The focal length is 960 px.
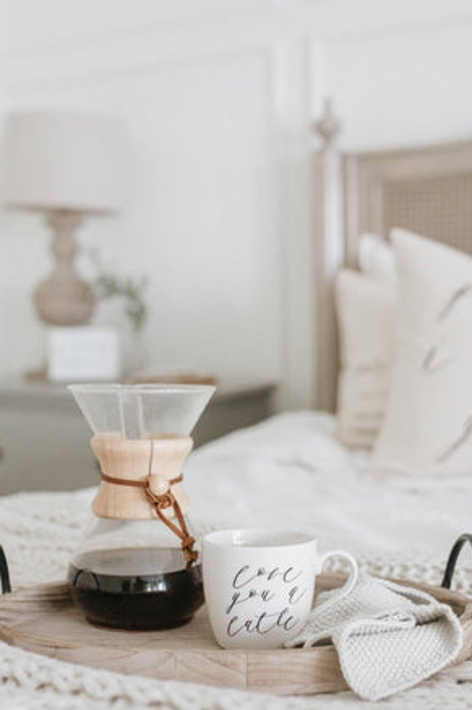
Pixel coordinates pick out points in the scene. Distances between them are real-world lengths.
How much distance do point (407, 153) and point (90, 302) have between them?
39.6 inches

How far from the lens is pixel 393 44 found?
97.2 inches

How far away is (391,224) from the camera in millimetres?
2396

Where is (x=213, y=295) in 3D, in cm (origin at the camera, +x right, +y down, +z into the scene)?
(-7, -17, 278)

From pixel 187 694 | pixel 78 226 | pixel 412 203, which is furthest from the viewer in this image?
pixel 78 226

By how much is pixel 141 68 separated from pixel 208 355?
0.88 meters

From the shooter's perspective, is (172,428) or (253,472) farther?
(253,472)

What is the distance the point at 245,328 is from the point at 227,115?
1.97 feet

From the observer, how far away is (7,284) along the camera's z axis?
3.19m

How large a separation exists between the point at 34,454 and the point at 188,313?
0.65 meters

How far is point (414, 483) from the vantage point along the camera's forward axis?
1.54 meters

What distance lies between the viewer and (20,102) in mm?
3144

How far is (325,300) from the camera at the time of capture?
7.81 feet

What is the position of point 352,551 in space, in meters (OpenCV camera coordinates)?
(0.12, 0.20, 0.98)

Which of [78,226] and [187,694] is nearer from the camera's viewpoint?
[187,694]

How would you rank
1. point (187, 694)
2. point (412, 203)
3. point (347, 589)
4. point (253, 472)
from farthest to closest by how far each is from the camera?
point (412, 203) → point (253, 472) → point (347, 589) → point (187, 694)

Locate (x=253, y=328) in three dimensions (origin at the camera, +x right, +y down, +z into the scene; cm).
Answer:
(5, -8, 273)

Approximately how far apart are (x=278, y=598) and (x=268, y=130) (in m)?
2.13

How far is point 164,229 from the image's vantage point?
9.37 feet

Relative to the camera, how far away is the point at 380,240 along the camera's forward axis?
7.81 feet

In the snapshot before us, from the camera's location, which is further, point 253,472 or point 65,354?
point 65,354

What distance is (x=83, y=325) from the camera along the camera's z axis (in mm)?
2813

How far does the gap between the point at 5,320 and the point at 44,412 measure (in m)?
0.85
